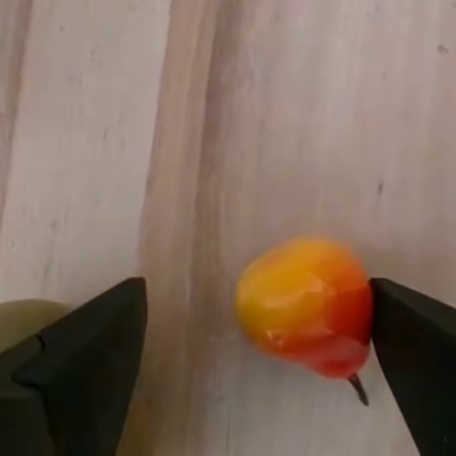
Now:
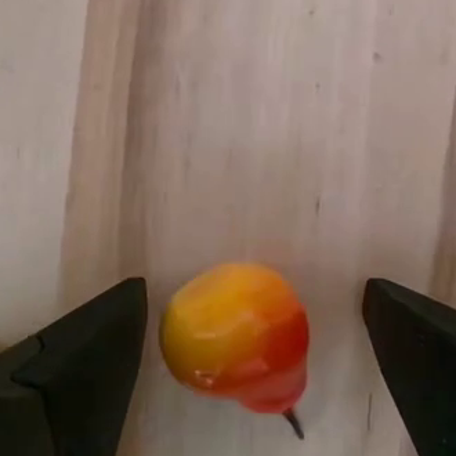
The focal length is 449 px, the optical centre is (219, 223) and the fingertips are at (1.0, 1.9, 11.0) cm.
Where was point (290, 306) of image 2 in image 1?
[356, 274]
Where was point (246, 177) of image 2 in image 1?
[314, 162]
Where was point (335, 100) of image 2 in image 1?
[400, 89]
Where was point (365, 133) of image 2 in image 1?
[428, 120]
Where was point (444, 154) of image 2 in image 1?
out of view
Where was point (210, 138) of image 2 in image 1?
[282, 124]
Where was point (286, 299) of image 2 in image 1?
[352, 268]
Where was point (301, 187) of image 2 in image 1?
[366, 172]
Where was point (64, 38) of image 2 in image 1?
[149, 33]
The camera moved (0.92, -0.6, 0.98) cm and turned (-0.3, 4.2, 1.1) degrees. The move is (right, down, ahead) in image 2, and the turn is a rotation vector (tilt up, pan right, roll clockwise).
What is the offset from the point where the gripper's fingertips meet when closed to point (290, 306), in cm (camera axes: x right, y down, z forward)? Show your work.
Same point in image 1: (356, 274)
Lens distortion: small
With the camera's turn undone = (356, 274) rotated by (0.3, -4.2, -1.1) degrees = (322, 268)
Disparity in y = 268 - 306 = -38 px
Pixels from centre = 268 - 223 = 45 px
Depth = (focal length * move down - pixels from centre * move ahead) / disparity = (449 * (-0.6) - 45 * 0.98) / (-38) = (-269.4 - 44.1) / (-38) = -313.5 / (-38) = 8.2 cm
Right of the camera = (x - centre x) * depth / focal length = (290 - 219) * 8.2 / 449 = 1.3 cm
Down from the camera = (y - centre y) * depth / focal length = (306 - 223) * 8.2 / 449 = 1.5 cm
Offset = (right, down, depth) - fingertips = (1.3, 1.5, 8.2) - (1.0, 1.9, 11.0) = (0.3, -0.4, -2.8) cm
Is that point where the fingertips would close? maybe
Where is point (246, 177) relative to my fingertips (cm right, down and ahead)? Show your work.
Same point in image 1: (314, 162)
Lens distortion: small
With the camera's turn undone = (314, 162) rotated by (0.3, -4.2, -1.1) degrees = (279, 159)
Disparity in x = 279 - 246 = 33 px
Pixels from centre = 279 - 219 = 60 px
Depth = (focal length * move right - pixels from centre * move ahead) / disparity = (449 * 0.92 - 60 * 0.98) / 33 = (413.08 - 58.8) / 33 = 354.28 / 33 = 10.7 cm
Right of the camera = (x - centre x) * depth / focal length = (246 - 219) * 10.7 / 449 = 0.6 cm
Down from the camera = (y - centre y) * depth / focal length = (177 - 223) * 10.7 / 449 = -1.1 cm
Offset = (right, down, depth) - fingertips = (0.6, -1.1, 10.7) - (1.0, 1.9, 11.0) = (-0.4, -3.0, -0.3) cm
Is that point where the fingertips would close? no
